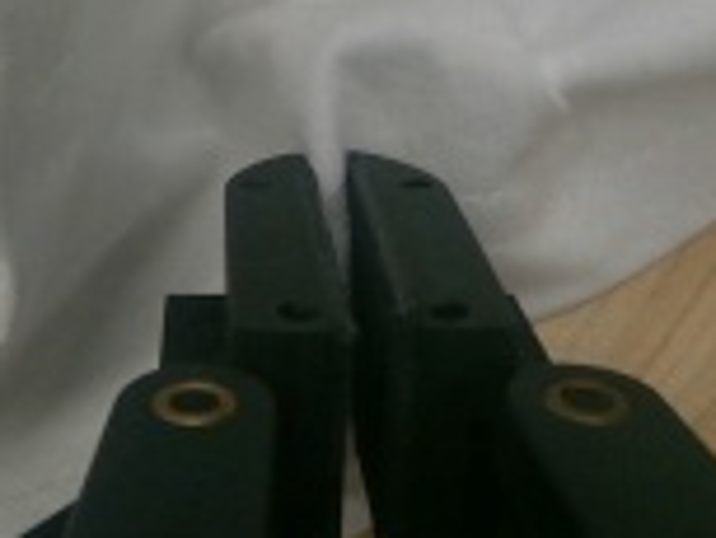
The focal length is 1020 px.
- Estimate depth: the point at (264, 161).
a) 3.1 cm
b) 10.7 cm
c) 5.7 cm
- b
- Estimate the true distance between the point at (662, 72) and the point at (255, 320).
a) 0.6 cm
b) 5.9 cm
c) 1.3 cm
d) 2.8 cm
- b
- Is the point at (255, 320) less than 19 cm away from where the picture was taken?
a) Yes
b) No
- a
